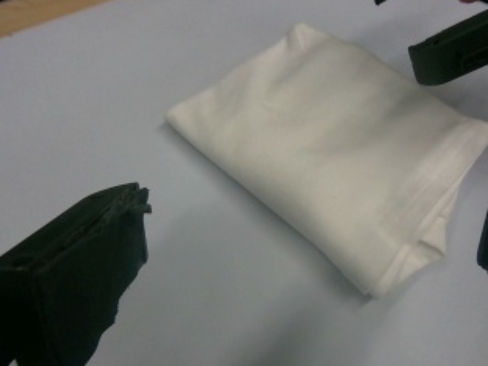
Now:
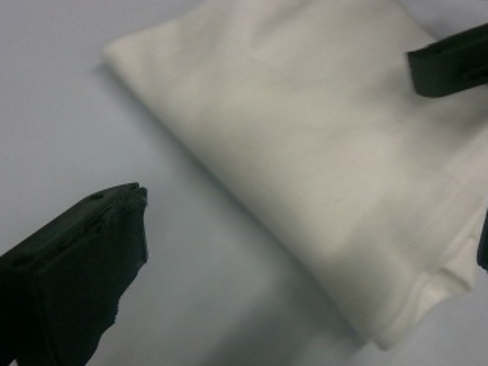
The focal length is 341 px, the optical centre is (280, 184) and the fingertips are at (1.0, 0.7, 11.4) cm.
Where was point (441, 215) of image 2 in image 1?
[415, 201]
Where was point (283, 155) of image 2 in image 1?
[295, 170]
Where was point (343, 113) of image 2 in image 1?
[336, 137]
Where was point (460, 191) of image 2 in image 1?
[430, 184]
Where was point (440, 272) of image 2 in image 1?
[419, 245]
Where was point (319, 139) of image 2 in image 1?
[320, 157]
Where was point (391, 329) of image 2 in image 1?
[381, 282]
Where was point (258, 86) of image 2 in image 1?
[273, 126]
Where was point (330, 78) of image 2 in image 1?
[325, 114]
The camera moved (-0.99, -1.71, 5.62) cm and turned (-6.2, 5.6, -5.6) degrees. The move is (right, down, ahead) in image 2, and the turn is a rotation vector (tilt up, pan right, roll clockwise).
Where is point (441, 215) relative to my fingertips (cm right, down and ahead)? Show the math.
In image 1: (415, 201)
Lens distortion: small
Corrected for the turn = (415, 201) rotated by (6.2, -5.6, 5.6) degrees = (377, 175)
Parallax in x = 377 - 441 = -64 px
Pixels from centre = 377 - 280 = 97 px
Depth = (focal length * move right - pixels from centre * move ahead) / parallax = (341 * (-0.99) - 97 * 5.62) / (-64) = (-337.59 - 545.14) / (-64) = -882.73 / (-64) = 13.8 cm
Right of the camera = (x - centre x) * depth / focal length = (441 - 280) * 13.8 / 341 = 6.5 cm
Down from the camera = (y - centre y) * depth / focal length = (215 - 184) * 13.8 / 341 = 1.3 cm
Offset = (right, down, depth) - fingertips = (6.5, 1.3, 13.8) - (1.0, 0.7, 11.4) = (5.5, 0.6, 2.4) cm
Is that point where the fingertips would close? no
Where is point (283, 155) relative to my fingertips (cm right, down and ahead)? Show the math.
In image 1: (295, 170)
Lens distortion: small
Corrected for the turn = (295, 170) rotated by (6.2, -5.6, 5.6) degrees = (265, 133)
Parallax in y = 133 - 155 = -22 px
Pixels from centre = 133 - 184 = -51 px
Depth = (focal length * move down - pixels from centre * move ahead) / parallax = (341 * (-1.71) - (-51) * 5.62) / (-22) = (-583.11 - (-286.62)) / (-22) = -296.49 / (-22) = 13.5 cm
Right of the camera = (x - centre x) * depth / focal length = (283 - 280) * 13.5 / 341 = 0.1 cm
Down from the camera = (y - centre y) * depth / focal length = (155 - 184) * 13.5 / 341 = -1.1 cm
Offset = (right, down, depth) - fingertips = (0.1, -1.1, 13.5) - (1.0, 0.7, 11.4) = (-0.9, -1.8, 2.1) cm
Is that point where the fingertips would close? no
